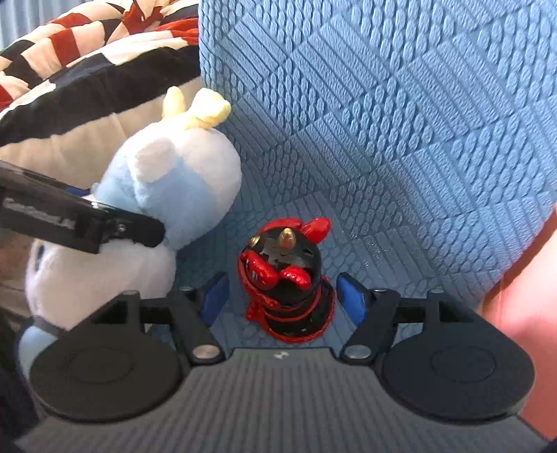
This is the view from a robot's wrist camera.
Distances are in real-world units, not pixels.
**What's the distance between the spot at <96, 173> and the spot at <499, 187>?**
Roughly 36.0 centimeters.

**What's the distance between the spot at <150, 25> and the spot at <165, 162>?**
Roughly 86.1 centimeters.

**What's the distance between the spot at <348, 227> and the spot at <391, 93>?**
Roughly 13.5 centimeters.

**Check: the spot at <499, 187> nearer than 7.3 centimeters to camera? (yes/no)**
no

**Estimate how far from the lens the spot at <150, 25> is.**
Depth: 60.9 centimeters.

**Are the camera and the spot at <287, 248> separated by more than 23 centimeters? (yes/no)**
no

